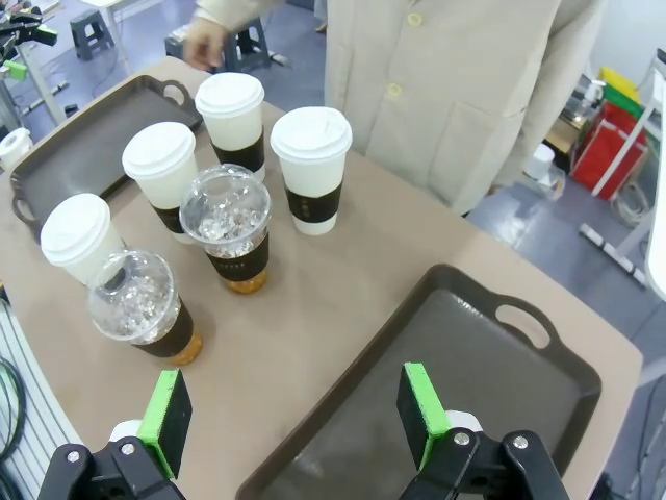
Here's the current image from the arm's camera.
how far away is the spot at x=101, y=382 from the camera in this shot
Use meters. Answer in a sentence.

Seen from the camera, the spot at x=101, y=382 lies at a depth of 0.403 meters.

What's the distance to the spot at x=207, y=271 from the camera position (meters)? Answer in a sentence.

Measured from the camera, the spot at x=207, y=271 is 0.491 meters away.

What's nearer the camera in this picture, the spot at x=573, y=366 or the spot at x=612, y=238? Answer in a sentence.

Of the spot at x=612, y=238 and the spot at x=573, y=366, the one nearer the lens is the spot at x=573, y=366.

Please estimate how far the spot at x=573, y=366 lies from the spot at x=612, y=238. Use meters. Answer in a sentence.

As the crow flies, the spot at x=573, y=366 to the spot at x=612, y=238 is 1.884 meters.

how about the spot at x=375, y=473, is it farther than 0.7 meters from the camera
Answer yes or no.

no

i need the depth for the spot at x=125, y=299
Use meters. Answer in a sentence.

Relative to the camera, the spot at x=125, y=299 sits at a depth of 0.291 meters.

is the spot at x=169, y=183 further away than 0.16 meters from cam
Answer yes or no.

yes

